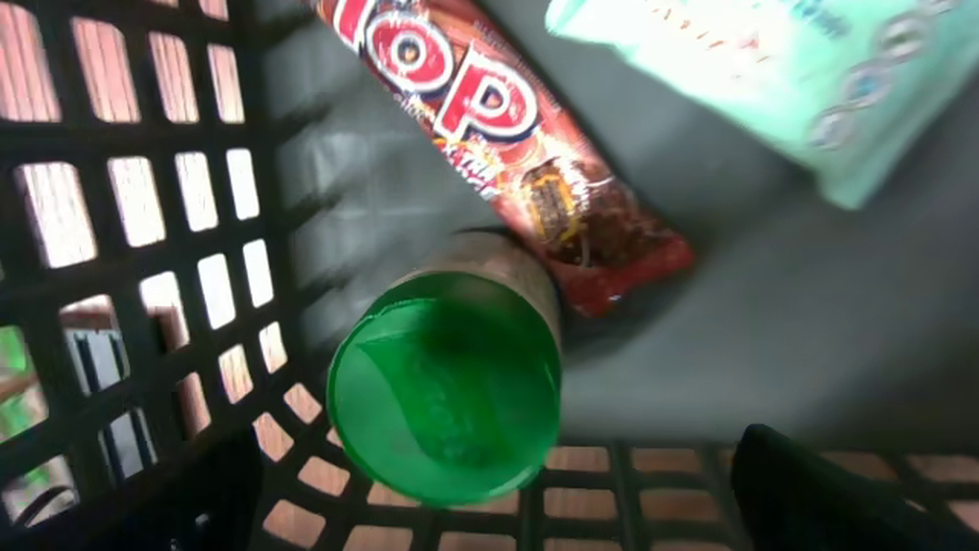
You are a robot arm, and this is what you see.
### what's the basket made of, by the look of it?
black plastic

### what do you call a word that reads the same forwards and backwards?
It's called a palindrome.

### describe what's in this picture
A wrist-camera view into a black slatted basket holding a green-topped cylindrical container, a red-brown snack wrapper and a mint-green packet, with dark gripper tips at the bottom edge.

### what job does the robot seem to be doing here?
picking or placing grocery items in a basket

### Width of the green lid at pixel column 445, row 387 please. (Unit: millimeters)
63 millimetres

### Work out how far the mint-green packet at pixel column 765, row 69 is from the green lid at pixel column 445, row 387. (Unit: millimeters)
145 millimetres

